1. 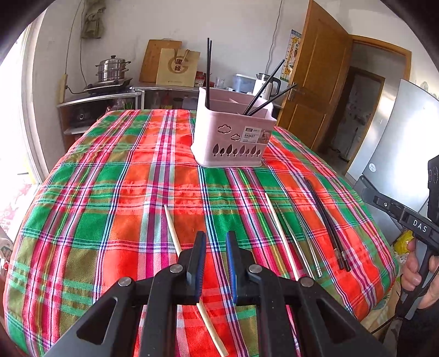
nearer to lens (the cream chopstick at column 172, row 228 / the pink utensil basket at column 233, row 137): the cream chopstick
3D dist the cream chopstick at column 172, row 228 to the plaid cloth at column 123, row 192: 9.8 cm
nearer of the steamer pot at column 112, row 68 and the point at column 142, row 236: the point at column 142, row 236
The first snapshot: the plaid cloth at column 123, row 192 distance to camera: 22.4 cm
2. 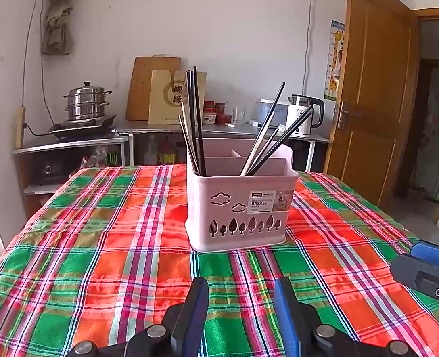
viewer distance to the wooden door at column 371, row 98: 135.3 cm
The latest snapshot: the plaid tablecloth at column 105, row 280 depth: 25.7 cm
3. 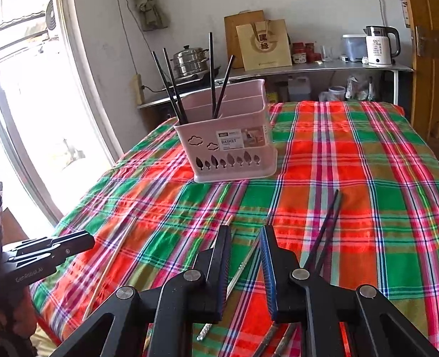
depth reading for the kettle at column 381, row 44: 74.9 cm
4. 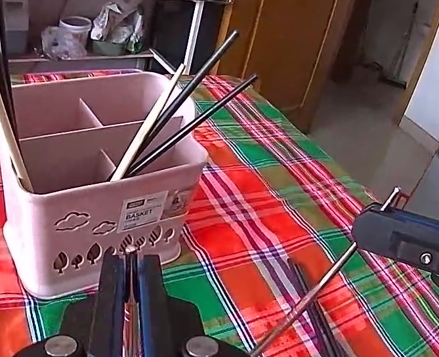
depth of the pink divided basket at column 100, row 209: 27.0 cm
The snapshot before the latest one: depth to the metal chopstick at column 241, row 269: 22.4 cm
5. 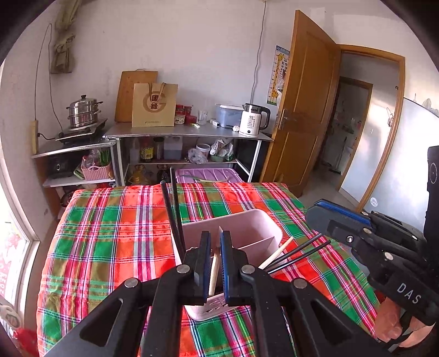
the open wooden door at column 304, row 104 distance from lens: 118.1 cm
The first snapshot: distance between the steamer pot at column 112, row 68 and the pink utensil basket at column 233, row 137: 128.3 cm
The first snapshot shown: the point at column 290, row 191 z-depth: 31.3 cm
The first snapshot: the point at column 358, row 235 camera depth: 25.3 cm
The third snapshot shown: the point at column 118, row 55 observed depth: 128.3 cm
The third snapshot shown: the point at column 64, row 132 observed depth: 316.3 cm
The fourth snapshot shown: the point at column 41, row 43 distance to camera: 137.9 cm
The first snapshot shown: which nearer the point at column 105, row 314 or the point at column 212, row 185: the point at column 105, row 314
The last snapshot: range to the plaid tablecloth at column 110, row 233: 32.5 cm
